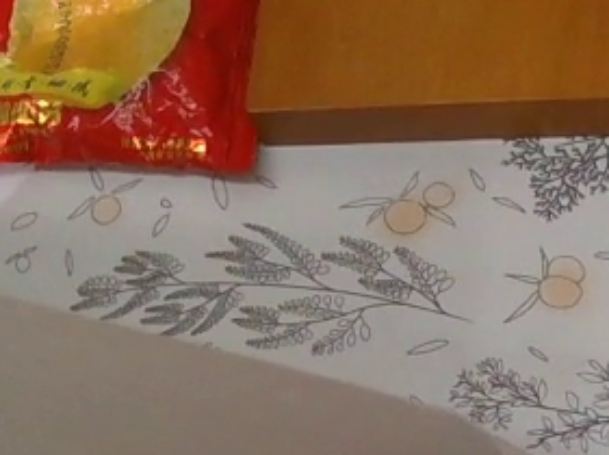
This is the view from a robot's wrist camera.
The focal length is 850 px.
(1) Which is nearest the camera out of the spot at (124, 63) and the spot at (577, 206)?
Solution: The spot at (577, 206)
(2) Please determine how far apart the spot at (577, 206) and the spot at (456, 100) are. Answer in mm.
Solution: 43 millimetres
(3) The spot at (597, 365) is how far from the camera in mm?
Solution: 203 millimetres
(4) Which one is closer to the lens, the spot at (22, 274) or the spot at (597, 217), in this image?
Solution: The spot at (597, 217)
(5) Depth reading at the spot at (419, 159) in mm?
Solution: 242 millimetres
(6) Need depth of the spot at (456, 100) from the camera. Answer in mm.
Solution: 227 millimetres
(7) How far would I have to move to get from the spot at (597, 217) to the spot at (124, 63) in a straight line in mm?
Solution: 141 millimetres
